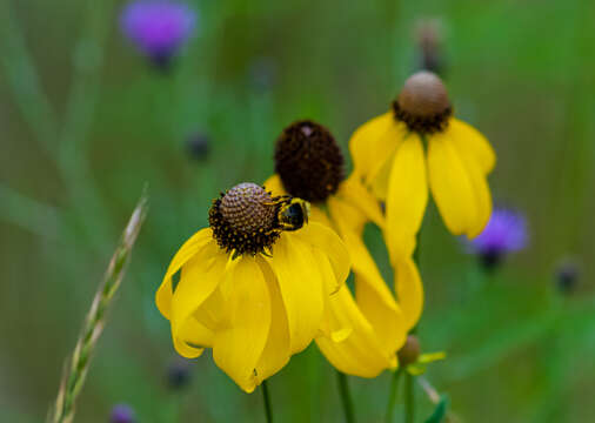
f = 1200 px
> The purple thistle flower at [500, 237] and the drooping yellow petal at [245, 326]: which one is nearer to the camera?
The drooping yellow petal.
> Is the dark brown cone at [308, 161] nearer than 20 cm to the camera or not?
No.
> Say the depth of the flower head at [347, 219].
Roughly 28.2 cm.
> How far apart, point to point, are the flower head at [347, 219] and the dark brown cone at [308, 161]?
Roughly 1.6 cm.
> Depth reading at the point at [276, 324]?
Roughly 24.0 cm.
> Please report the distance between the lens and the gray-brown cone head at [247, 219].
Roughly 24.2 cm.
